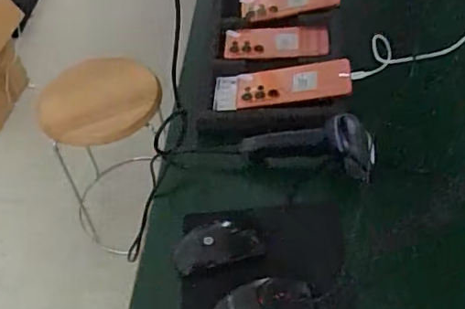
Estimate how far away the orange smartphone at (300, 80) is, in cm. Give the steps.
Edge pixels: (235, 93), (351, 76)
Actual span parallel to the image plane ≈ 17.5 cm
Span in the image = √((351 - 235)² + (93 - 76)²) = 117 px
Focal length ≈ 540 px
Distance from the camera = focal length · actual span / span in the image = 540 · 17.5 / 117 = 80.8 cm
